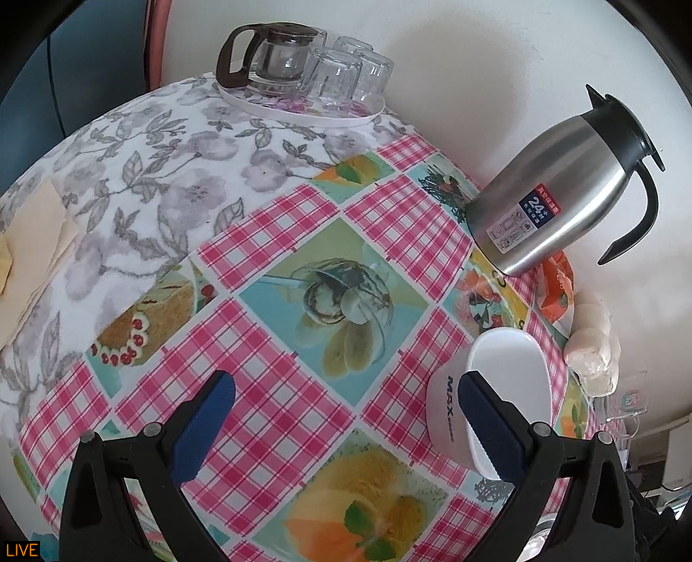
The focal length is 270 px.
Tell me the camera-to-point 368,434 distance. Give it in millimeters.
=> Its depth is about 173 millimeters.
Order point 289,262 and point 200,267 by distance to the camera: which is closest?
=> Point 200,267 is closest.
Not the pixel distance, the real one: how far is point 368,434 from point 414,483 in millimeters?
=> They're about 62 millimeters apart.
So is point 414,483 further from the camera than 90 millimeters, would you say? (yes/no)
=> yes
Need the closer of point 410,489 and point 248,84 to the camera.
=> Point 410,489, I think.
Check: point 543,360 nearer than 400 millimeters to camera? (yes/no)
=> yes
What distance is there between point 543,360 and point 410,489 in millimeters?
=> Around 154 millimeters, point to point.
